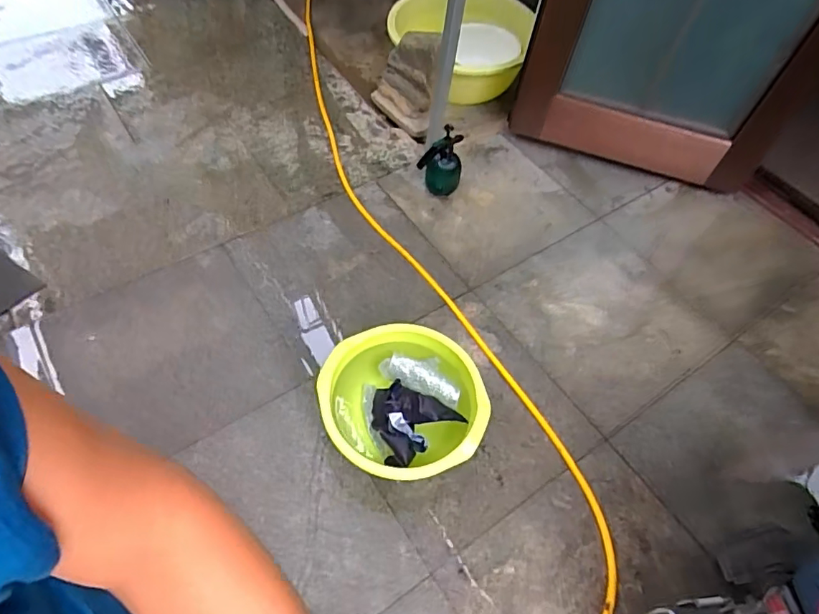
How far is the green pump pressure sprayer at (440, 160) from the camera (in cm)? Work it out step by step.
Edge pixels: (445, 124), (445, 196)
True size ≈ 25.3 cm
Apparent size = 196 - 124 = 72 px
Focal length ≈ 520 px
Depth = focal length · true size / apparent size = 520 · 25.3 / 72 = 182.7 cm
